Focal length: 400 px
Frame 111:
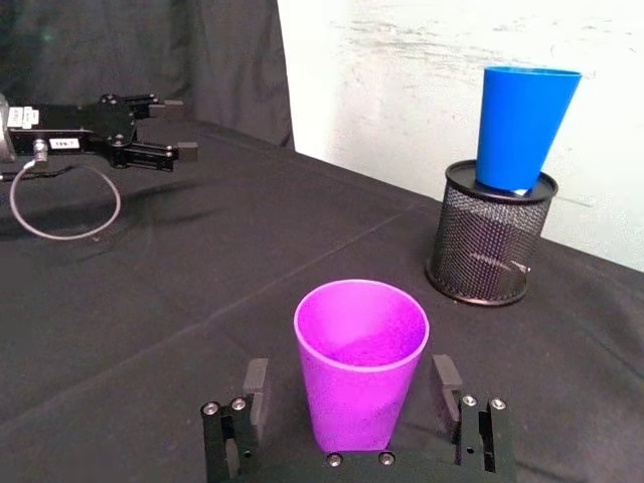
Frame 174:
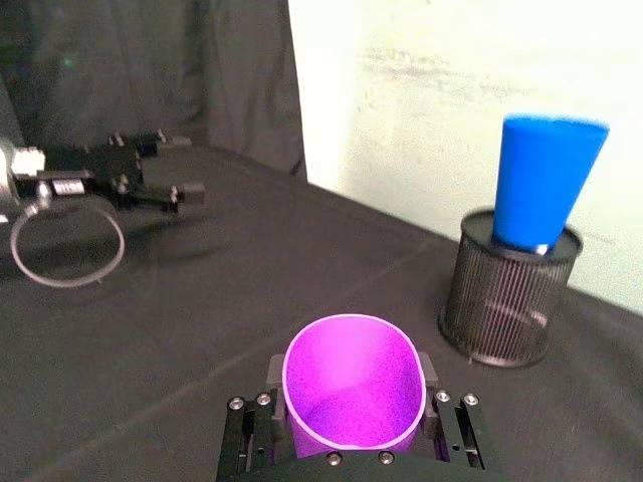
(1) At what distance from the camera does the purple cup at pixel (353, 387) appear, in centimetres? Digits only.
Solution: 17.8
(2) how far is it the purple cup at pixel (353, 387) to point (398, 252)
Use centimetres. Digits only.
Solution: 29.8
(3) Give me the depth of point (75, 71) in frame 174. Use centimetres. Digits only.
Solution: 68.4
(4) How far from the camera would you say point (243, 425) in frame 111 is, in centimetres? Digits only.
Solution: 13.3
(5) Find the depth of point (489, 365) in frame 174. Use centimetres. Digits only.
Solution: 30.3
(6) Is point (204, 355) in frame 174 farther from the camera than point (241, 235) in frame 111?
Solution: No
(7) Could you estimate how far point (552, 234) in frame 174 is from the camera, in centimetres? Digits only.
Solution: 26.9
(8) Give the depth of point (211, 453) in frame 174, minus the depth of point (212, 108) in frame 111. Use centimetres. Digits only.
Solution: -65.7
